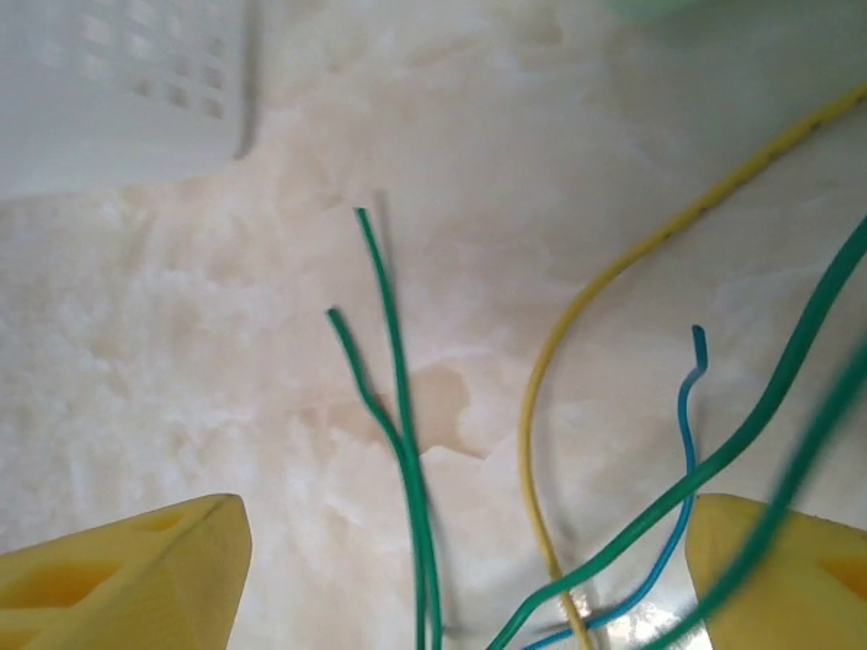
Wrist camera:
Input: How far is the white basket at [124, 42] beyond where the jaws currently end, along the gripper axis in inches? Digits only.
Output: 4.3
Input: Lining up with the white basket at [124, 42] — what's the left/right and up/down move for the gripper in inches? Digits only. Use signs: + is left and up.
Output: +3.8, +2.8
